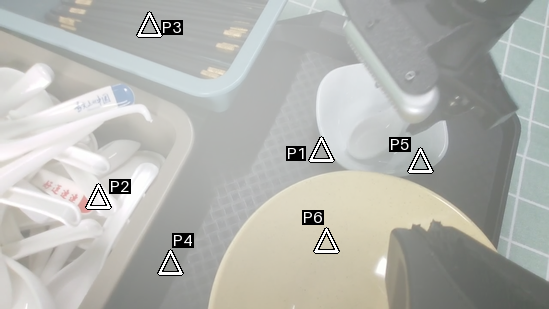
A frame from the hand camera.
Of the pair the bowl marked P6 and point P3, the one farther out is point P3.
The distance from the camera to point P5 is 38.2 cm.
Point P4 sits 35.6 cm from the camera.
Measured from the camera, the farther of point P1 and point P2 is point P1.
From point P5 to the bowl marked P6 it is 12.9 cm.
